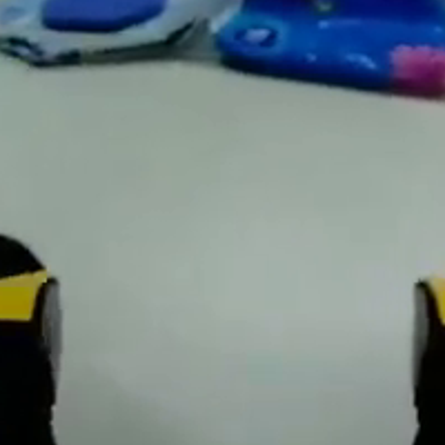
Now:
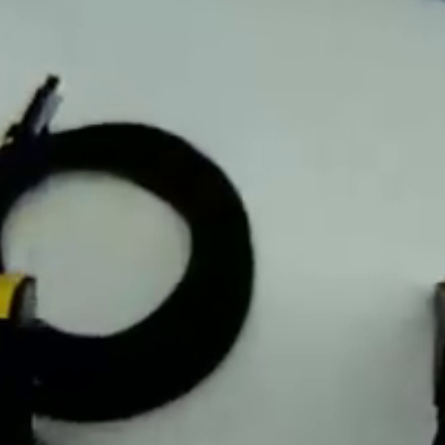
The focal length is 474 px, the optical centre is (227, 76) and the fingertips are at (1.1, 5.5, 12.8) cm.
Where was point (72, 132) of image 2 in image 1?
out of view
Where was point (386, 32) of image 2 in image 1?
[188, 119]
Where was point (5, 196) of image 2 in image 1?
out of view
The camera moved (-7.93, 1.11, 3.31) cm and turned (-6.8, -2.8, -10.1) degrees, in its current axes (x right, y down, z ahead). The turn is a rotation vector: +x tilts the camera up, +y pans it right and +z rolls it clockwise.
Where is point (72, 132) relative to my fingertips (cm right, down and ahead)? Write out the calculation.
In image 1: out of view, so can't triangulate
Estimated depth ≈ 17.1 cm
Right of the camera ≈ -5.9 cm
Down from the camera ≈ 2.1 cm
From the fingertips = (right, down, depth) - fingertips = (-5.9, 2.1, 17.1) - (1.1, 5.5, 12.8) = (-7.0, -3.4, 4.3) cm
Between the fingers? no
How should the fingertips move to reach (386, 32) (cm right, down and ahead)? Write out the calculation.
In image 1: (188, 119)
Lens distortion: small
Corrected for the turn = (188, 119) rotated by (6.8, 2.8, 10.1) degrees = (209, 57)
Shift in x = 209 - 386 = -177 px
Pixels from centre = 209 - 227 = -18 px
Depth = (focal length * move right - pixels from centre * move ahead) / shift = (474 * (-7.93) - (-18) * 3.31) / (-177) = (-3758.82 - (-59.58)) / (-177) = -3699.24 / (-177) = 20.9 cm
Right of the camera ≈ 7.3 cm
Down from the camera ≈ -2.0 cm
From the fingertips = (right, down, depth) - fingertips = (7.3, -2.0, 20.9) - (1.1, 5.5, 12.8) = (6.2, -7.5, 8.1) cm
Between the fingers? no
